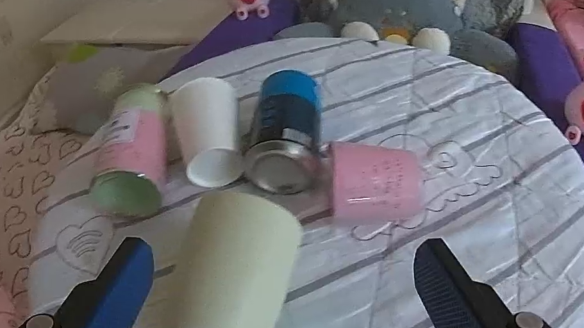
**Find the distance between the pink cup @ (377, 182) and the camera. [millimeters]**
279 millimeters.

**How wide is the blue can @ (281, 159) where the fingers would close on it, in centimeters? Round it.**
6 centimeters.

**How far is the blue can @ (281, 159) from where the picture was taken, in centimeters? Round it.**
32 centimeters.

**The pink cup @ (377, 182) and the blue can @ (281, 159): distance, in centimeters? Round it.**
8 centimeters.

